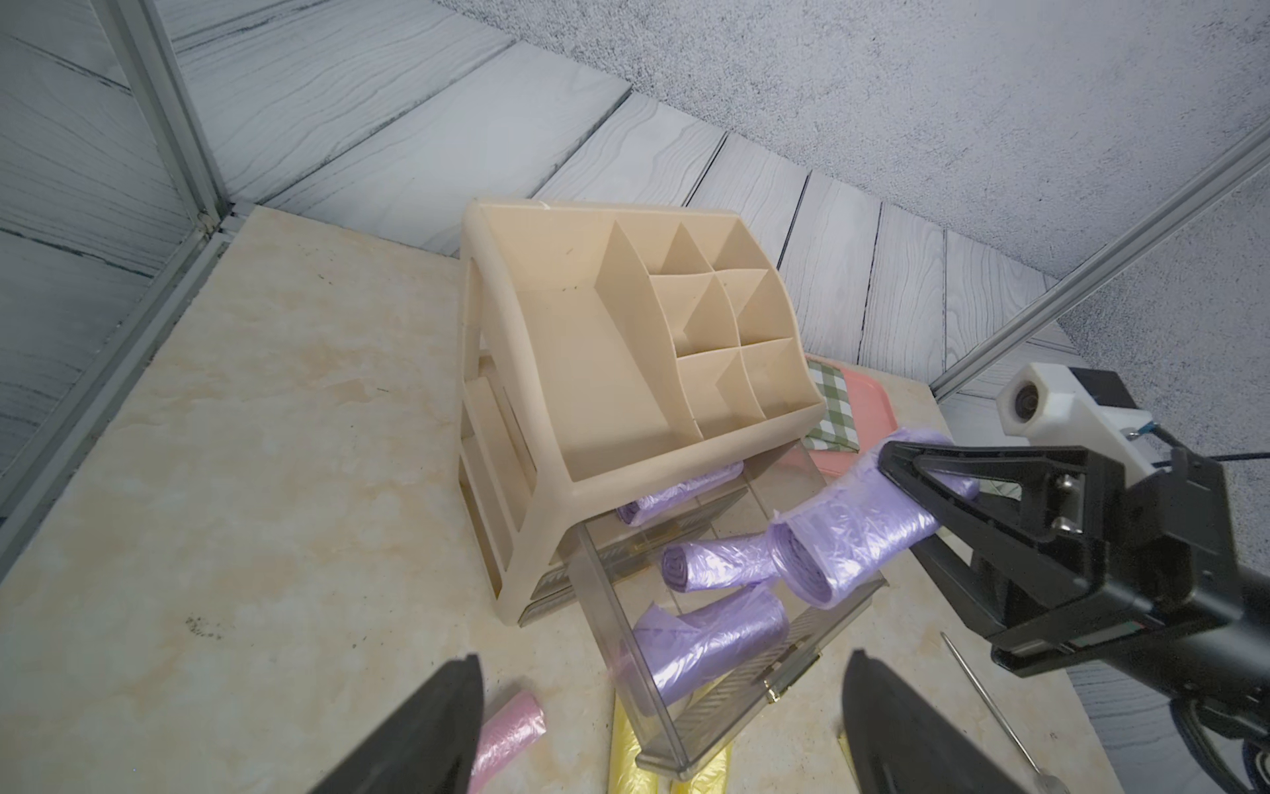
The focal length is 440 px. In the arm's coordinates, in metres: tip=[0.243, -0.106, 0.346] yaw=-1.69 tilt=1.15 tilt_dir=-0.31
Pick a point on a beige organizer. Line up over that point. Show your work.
Beige organizer: at (637, 378)
Going straight down, the gripper lands at: (483, 747)
Offset right in the picture: about 0.034 m
Offset up in the picture: about 0.174 m
Picture right, in the arm's axes = (cos(yaw), sin(yaw)) = (cos(-1.69), sin(-1.69)) = (-0.119, -0.993)
Picture up, in the arm's axes = (-sin(yaw), cos(yaw)) = (0.993, -0.119)
Move = offset right * picture right + offset up * picture up = 0.034 * (-0.119, -0.993) + 0.174 * (0.993, -0.119) = (0.169, -0.054) m
Goal = tip + move = (0.243, -0.106) + (0.169, -0.054) = (0.412, -0.160) m
Length of the move = sqrt(0.169^2 + (-0.054)^2) = 0.177 m
Lined up before moving (within 0.02 m)? 0.177 >= 0.02, so no
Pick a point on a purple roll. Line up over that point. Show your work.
Purple roll: at (835, 538)
Going straight down, the gripper lands at: (483, 747)
Offset right in the picture: about 0.109 m
Offset up in the picture: about 0.063 m
Picture right, in the arm's axes = (cos(yaw), sin(yaw)) = (cos(-1.69), sin(-1.69)) = (-0.119, -0.993)
Picture up, in the arm's axes = (-sin(yaw), cos(yaw)) = (0.993, -0.119)
Move = offset right * picture right + offset up * picture up = 0.109 * (-0.119, -0.993) + 0.063 * (0.993, -0.119) = (0.050, -0.116) m
Goal = tip + move = (0.243, -0.106) + (0.050, -0.116) = (0.293, -0.222) m
Length of the move = sqrt(0.050^2 + (-0.116)^2) = 0.126 m
Lined up before moving (within 0.02 m)? 0.126 >= 0.02, so no
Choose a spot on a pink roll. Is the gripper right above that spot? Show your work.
Pink roll: at (513, 729)
Going straight down, the gripper lands at: (483, 747)
Offset right in the picture: about 0.017 m
Offset up in the picture: about 0.010 m
Picture right, in the arm's axes = (cos(yaw), sin(yaw)) = (cos(-1.69), sin(-1.69)) = (-0.119, -0.993)
Picture up, in the arm's axes = (-sin(yaw), cos(yaw)) = (0.993, -0.119)
Move = offset right * picture right + offset up * picture up = 0.017 * (-0.119, -0.993) + 0.010 * (0.993, -0.119) = (0.008, -0.018) m
Goal = tip + move = (0.243, -0.106) + (0.008, -0.018) = (0.251, -0.124) m
Length of the move = sqrt(0.008^2 + (-0.018)^2) = 0.01970 m
Lined up (within 0.02 m)? 0.01970 < 0.02, so yes
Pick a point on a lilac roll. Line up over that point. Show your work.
Lilac roll: at (698, 564)
Going straight down, the gripper lands at: (483, 747)
Offset right in the picture: about 0.085 m
Offset up in the picture: about 0.078 m
Picture right, in the arm's axes = (cos(yaw), sin(yaw)) = (cos(-1.69), sin(-1.69)) = (-0.119, -0.993)
Picture up, in the arm's axes = (-sin(yaw), cos(yaw)) = (0.993, -0.119)
Move = offset right * picture right + offset up * picture up = 0.085 * (-0.119, -0.993) + 0.078 * (0.993, -0.119) = (0.067, -0.094) m
Goal = tip + move = (0.243, -0.106) + (0.067, -0.094) = (0.310, -0.200) m
Length of the move = sqrt(0.067^2 + (-0.094)^2) = 0.115 m
Lined up before moving (within 0.02 m)? 0.115 >= 0.02, so no
